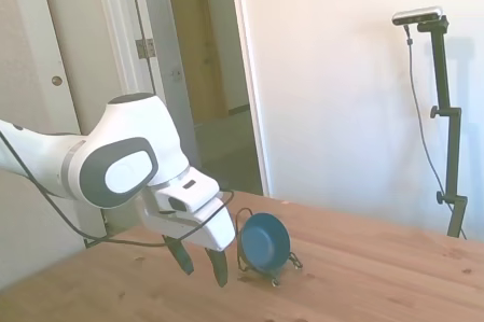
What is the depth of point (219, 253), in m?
0.698
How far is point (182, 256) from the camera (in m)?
0.764
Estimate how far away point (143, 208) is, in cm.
73.5
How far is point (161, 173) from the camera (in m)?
0.629
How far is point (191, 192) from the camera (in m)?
0.630
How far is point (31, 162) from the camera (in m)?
0.589
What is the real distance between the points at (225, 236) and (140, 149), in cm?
18.7
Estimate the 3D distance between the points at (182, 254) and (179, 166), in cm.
20.4
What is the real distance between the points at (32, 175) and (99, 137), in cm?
12.2
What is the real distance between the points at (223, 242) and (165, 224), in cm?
13.0
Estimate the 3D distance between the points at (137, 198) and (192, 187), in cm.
15.1
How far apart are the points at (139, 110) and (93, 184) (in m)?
0.120
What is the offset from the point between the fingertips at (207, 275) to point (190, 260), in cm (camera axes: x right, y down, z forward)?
-3.5, -2.2, 1.8
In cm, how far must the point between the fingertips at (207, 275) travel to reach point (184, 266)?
4.6
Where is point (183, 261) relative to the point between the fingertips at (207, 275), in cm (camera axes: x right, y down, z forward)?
-4.4, -2.3, 0.7
